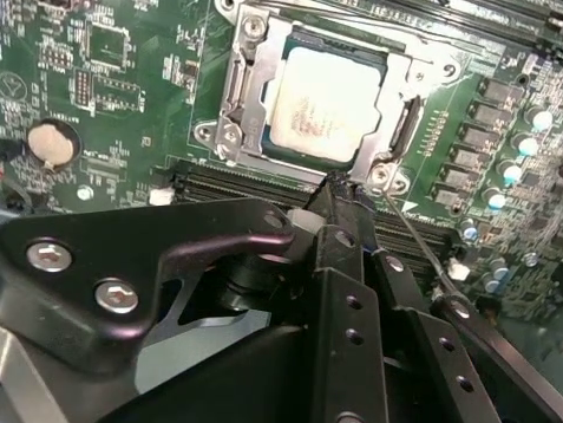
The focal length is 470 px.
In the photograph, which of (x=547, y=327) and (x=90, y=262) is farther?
(x=547, y=327)

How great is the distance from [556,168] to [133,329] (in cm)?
21.1

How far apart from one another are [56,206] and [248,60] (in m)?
0.125

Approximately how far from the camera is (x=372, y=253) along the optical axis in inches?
4.96

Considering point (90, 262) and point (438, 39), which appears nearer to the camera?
point (90, 262)

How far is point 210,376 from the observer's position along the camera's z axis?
0.226 ft

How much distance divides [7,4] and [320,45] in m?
0.126

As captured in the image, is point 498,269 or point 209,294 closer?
point 209,294

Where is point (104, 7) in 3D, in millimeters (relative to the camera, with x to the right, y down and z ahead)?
(-70, -81, 192)

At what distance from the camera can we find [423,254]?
0.775ft

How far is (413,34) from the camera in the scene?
187 millimetres

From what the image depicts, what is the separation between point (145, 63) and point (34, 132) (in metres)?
0.061

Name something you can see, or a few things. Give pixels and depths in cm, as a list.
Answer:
- cover (267, 59): 19.0 cm

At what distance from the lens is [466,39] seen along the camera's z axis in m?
0.187

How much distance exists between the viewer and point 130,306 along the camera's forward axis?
70 millimetres

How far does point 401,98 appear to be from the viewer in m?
0.197

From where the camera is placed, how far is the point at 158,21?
0.633 feet

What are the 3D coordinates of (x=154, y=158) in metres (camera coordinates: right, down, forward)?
(-0.059, -0.024, 0.224)
